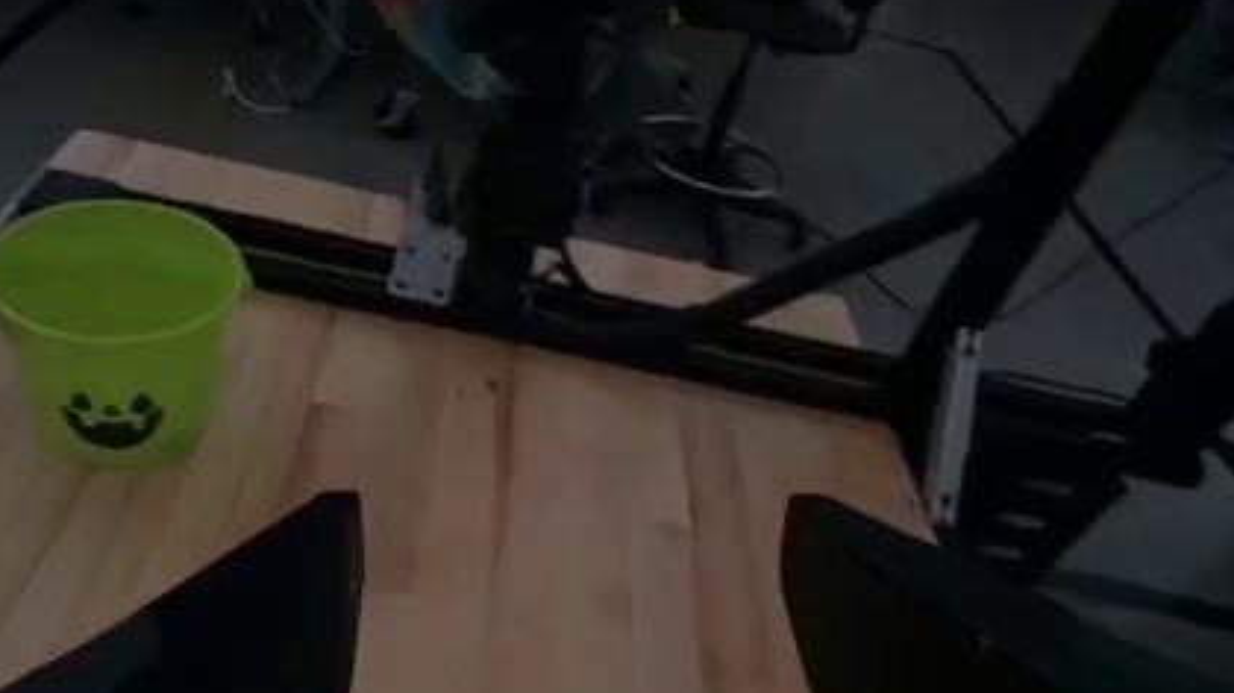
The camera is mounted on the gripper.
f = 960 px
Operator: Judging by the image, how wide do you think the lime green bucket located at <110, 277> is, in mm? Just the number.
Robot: 141
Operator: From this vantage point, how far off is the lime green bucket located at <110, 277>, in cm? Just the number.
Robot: 62.0
